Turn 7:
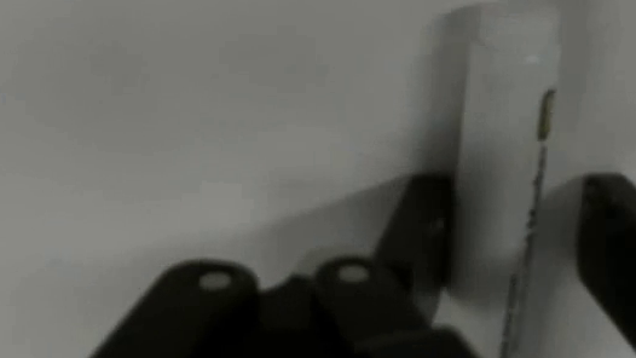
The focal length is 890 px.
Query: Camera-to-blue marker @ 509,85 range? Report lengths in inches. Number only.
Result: 5.7
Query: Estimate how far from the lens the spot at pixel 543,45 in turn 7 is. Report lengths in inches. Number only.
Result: 5.7
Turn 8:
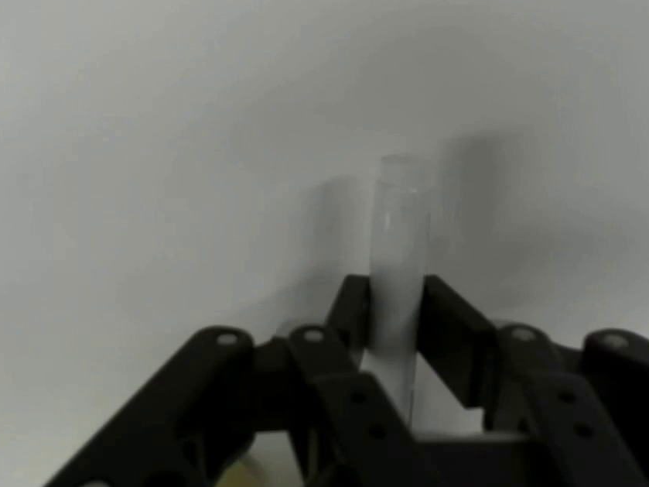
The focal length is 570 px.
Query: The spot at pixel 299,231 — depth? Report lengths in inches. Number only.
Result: 7.3
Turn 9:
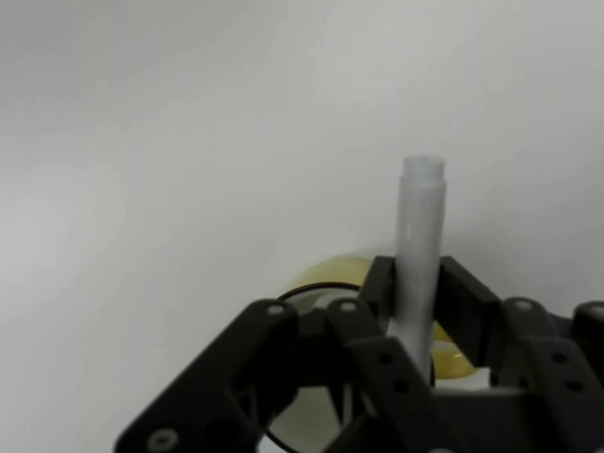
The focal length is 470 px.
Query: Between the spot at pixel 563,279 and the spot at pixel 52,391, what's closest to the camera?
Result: spot at pixel 563,279
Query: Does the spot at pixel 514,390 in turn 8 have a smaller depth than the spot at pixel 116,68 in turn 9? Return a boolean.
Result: True
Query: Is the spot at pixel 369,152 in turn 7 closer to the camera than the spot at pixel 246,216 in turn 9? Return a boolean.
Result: True
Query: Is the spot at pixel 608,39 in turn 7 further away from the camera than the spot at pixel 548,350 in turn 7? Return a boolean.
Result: False
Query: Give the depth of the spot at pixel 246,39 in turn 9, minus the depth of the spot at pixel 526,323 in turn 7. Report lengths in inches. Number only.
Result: 4.5
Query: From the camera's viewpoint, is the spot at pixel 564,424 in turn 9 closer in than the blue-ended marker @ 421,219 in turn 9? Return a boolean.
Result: True
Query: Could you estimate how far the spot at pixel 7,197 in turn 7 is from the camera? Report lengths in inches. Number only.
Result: 6.4
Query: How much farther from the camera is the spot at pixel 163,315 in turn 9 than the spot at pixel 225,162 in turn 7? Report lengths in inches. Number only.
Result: 6.6
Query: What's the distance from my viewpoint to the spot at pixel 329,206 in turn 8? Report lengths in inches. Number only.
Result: 7.2
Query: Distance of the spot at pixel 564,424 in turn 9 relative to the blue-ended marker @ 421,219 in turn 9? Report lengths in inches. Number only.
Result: 3.1
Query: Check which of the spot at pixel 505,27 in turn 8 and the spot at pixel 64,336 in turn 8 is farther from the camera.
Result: spot at pixel 64,336 in turn 8
